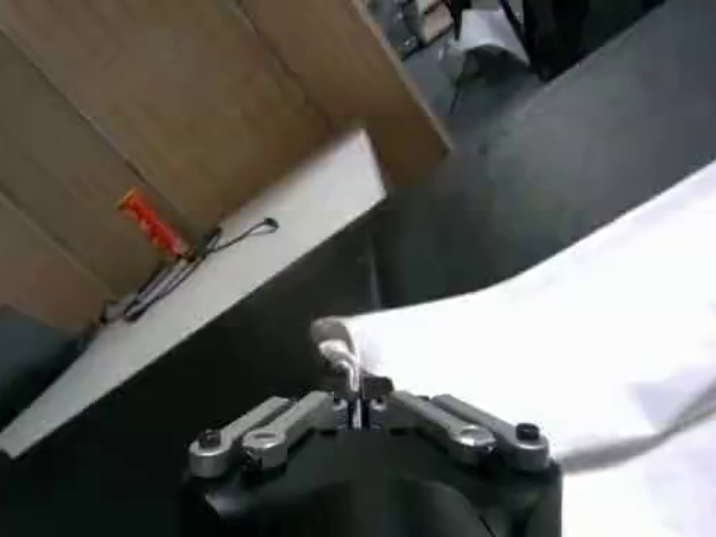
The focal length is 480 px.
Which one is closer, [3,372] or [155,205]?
[3,372]

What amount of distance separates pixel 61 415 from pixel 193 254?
456 mm

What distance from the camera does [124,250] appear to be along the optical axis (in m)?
1.568

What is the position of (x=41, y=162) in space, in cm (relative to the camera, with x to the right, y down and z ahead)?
(-97.7, -32.7, 142.4)

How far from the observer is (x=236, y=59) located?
1.282 m

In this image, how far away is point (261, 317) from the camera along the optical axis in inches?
23.98

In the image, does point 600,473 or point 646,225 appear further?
point 646,225

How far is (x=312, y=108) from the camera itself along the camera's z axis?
136.2 centimetres

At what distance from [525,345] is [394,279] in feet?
0.621

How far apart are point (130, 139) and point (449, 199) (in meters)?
1.107

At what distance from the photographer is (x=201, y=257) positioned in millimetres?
1112

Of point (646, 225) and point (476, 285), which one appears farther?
point (476, 285)

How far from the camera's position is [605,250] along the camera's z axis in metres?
0.321

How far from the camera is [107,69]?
1217mm

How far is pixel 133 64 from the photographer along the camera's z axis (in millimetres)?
1229

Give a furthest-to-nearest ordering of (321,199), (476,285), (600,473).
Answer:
(321,199) → (476,285) → (600,473)

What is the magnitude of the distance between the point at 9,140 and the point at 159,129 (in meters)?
0.515

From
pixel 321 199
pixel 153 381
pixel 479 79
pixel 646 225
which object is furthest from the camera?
pixel 479 79

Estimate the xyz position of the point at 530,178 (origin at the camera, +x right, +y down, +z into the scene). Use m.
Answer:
(0.156, -0.082, 0.447)

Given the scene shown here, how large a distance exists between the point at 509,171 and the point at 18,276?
6.019 feet

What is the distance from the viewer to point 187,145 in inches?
52.78

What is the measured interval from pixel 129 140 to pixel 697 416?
1.404m

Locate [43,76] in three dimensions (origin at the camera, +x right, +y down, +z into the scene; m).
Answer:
(-0.851, -0.519, 1.245)
